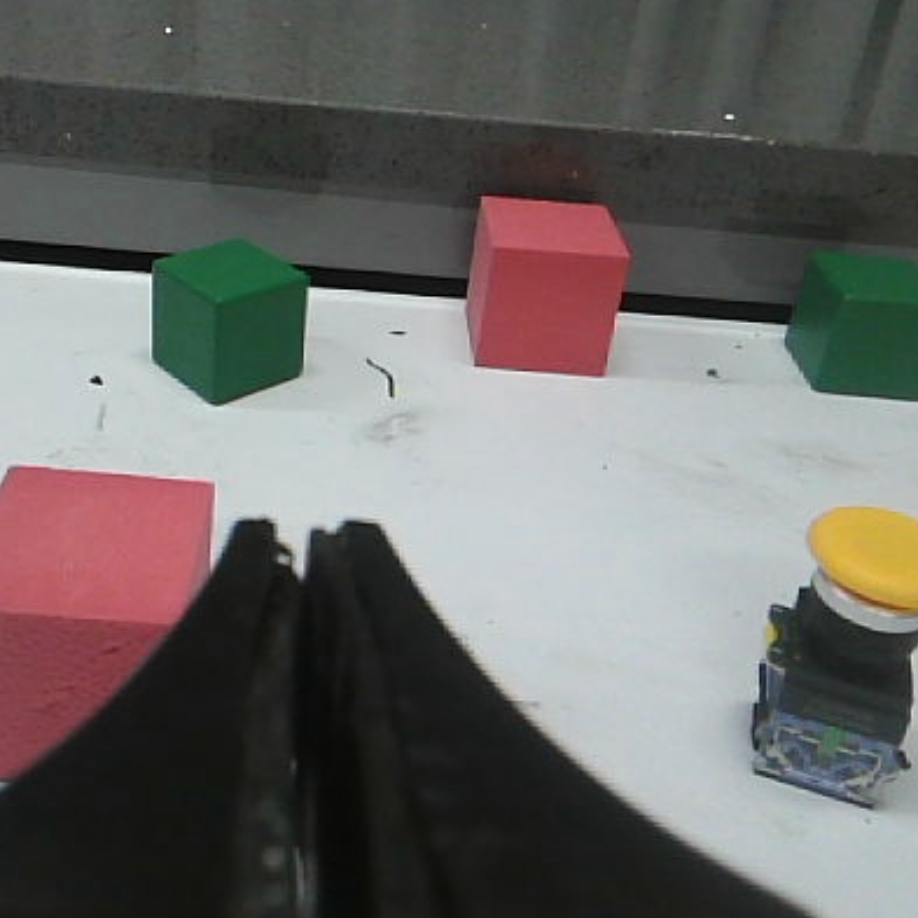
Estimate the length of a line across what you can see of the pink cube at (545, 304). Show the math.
True span ≈ 8.1 cm
Opposite edges: (540, 371), (554, 201)
Apparent span = sqrt((554 - 540)^2 + (371 - 201)^2) = 171 px
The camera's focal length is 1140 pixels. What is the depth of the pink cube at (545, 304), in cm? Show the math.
Depth = focal length * true span / apparent span = 1140 * 8.1 / 171 = 54.0 cm
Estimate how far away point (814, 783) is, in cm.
31.6
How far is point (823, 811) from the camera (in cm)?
31.3
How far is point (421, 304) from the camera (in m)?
0.574
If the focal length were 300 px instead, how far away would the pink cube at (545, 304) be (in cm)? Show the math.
Depth = focal length * true span / apparent span = 300 * 8.1 / 171 = 14.2 cm
